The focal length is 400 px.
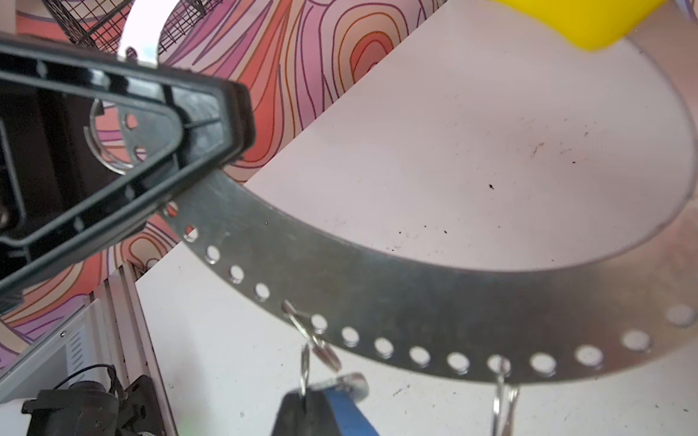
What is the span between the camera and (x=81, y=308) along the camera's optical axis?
1.975 ft

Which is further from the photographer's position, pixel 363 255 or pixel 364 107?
pixel 364 107

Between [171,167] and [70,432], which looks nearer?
[171,167]

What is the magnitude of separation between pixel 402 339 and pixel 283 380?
0.374 meters

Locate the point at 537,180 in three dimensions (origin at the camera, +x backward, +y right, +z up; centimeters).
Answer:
(-46.0, 19.9, 4.0)

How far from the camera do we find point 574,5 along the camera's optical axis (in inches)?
2.64

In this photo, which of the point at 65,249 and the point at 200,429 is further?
the point at 200,429

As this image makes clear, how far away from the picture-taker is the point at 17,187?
94 mm

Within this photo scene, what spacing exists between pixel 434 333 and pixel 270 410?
1.243 feet

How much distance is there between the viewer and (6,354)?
57.8 centimetres

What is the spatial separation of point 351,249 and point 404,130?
1.645ft

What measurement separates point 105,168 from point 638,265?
13.3 centimetres

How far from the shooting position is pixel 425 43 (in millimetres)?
664

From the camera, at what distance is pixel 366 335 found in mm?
97

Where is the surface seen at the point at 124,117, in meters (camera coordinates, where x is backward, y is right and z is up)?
(-0.098, -0.060, 0.025)

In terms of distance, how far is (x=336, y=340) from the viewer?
0.327 feet

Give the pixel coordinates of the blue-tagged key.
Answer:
(354, 427)

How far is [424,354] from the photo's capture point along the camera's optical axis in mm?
94
